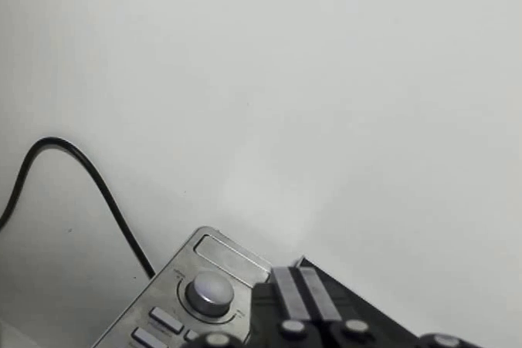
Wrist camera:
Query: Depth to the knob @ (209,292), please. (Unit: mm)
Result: In camera coordinates, the knob @ (209,292) has a depth of 360 millimetres.
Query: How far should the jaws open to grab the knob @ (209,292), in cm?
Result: A grasp on the knob @ (209,292) requires a jaw opening of about 3 centimetres.
